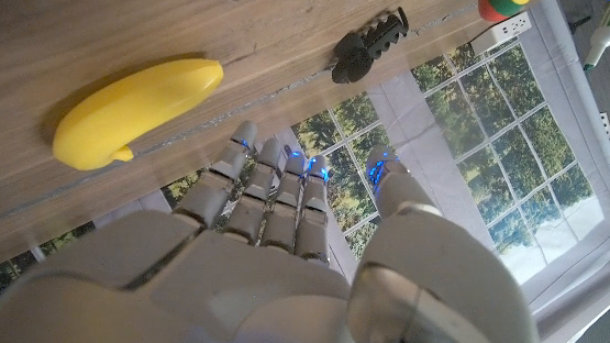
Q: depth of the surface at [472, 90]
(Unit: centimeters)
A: Estimated at 71.7 centimeters.
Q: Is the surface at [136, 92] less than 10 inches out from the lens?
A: yep
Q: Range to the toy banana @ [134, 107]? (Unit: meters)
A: The camera is 0.175 meters from the toy banana @ [134, 107].
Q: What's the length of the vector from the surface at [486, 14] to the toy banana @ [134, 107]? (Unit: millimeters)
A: Approximately 432 millimeters.
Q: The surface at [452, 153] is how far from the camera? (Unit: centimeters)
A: 68.5 centimeters from the camera.
